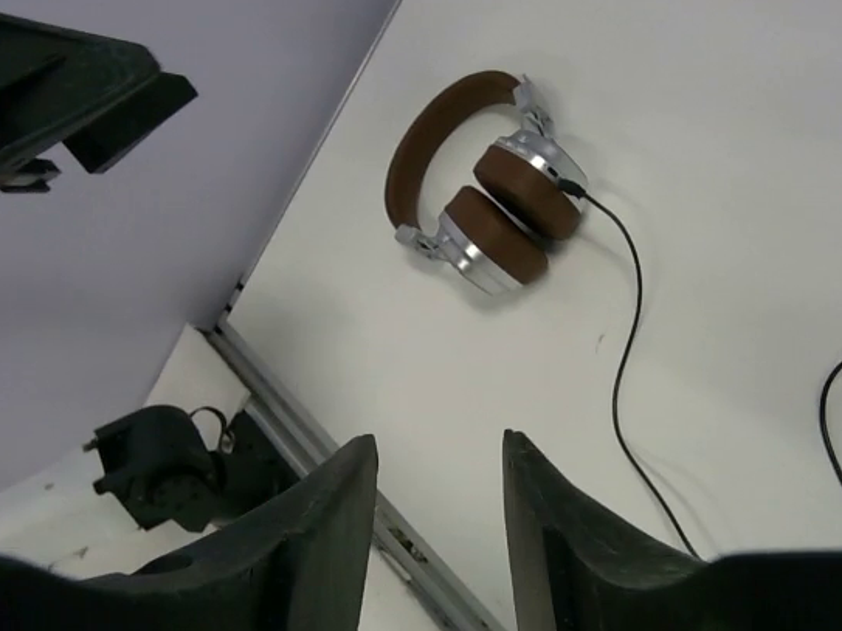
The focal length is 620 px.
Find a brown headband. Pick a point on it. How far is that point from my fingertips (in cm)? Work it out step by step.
Where the fingertips would meet: at (438, 446), depth ≈ 14.9 cm
Brown headband: at (483, 90), depth ≈ 50.4 cm
Forward = object depth - fingertip depth = 50.4 - 14.9 = 35.5 cm
Right of the fingertips ≈ 2.4 cm
Down from the fingertips ≈ -24.8 cm
Total distance = √(forward² + right² + down²) = √(35.5² + 2.4² + (-24.8)²) = 43.4 cm
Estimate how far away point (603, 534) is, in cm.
8.5
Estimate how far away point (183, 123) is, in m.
0.637
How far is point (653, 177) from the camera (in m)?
0.408
